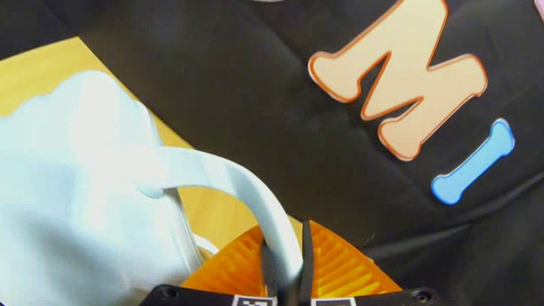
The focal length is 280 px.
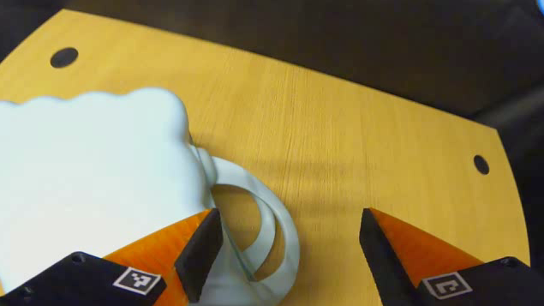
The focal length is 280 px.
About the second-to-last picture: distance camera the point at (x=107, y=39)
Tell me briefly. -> 45.1 centimeters or so.
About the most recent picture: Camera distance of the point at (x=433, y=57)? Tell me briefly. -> That's 39.0 centimeters.
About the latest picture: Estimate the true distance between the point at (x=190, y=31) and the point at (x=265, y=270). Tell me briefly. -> ~44.1 centimeters
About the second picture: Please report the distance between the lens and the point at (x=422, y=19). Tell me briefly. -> Its depth is about 32.7 centimeters.
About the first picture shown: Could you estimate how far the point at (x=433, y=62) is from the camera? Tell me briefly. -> About 39.7 centimeters from the camera.
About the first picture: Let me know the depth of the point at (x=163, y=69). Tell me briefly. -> Its depth is about 47.7 centimeters.
